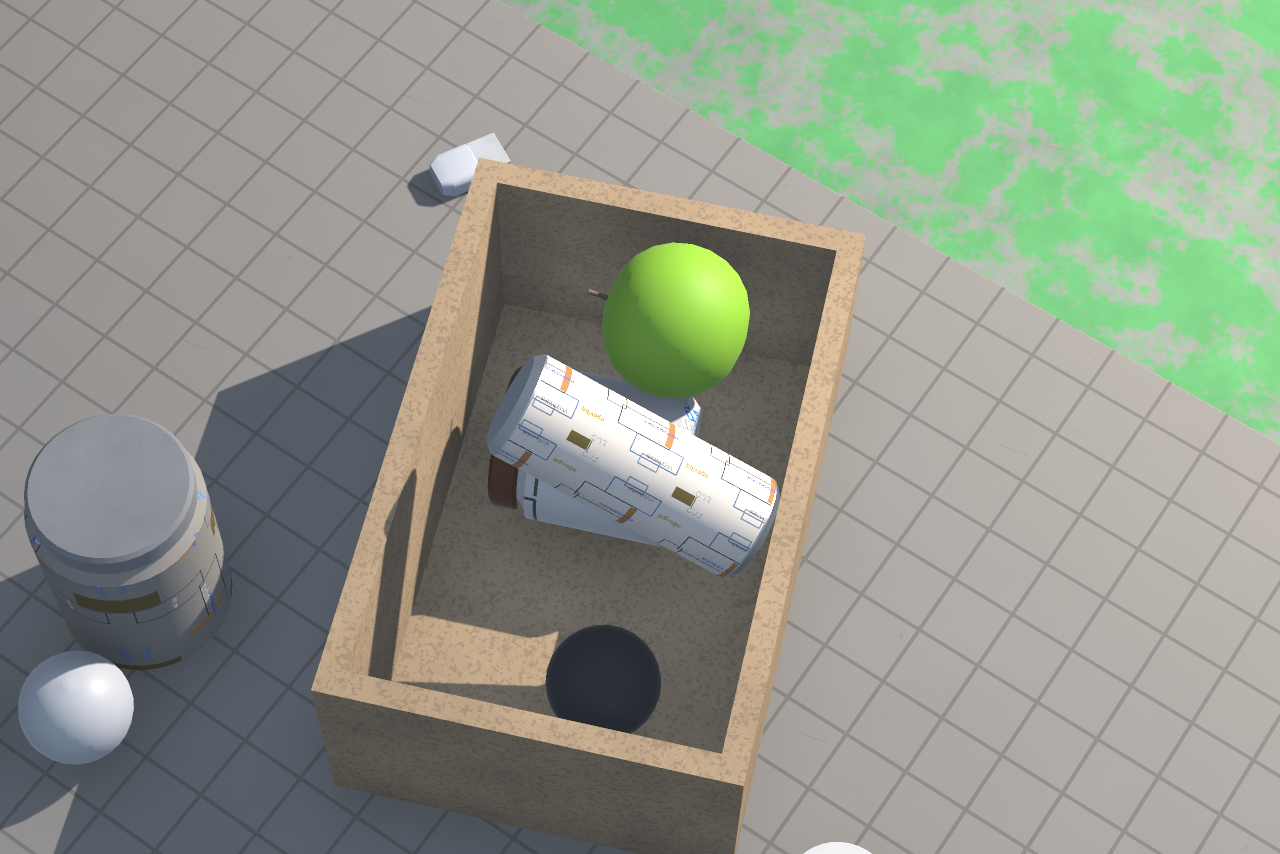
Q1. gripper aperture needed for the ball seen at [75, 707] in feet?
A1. Approx. 0.2 ft

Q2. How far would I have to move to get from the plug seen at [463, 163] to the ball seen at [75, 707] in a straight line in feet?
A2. Approx. 1.3 ft

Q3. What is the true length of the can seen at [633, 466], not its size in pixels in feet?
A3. Approx. 0.5 ft

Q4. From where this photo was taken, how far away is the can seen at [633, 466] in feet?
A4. Approx. 3.9 ft

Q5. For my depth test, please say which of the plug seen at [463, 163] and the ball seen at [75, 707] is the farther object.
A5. The plug

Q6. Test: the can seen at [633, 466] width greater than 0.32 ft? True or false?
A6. False

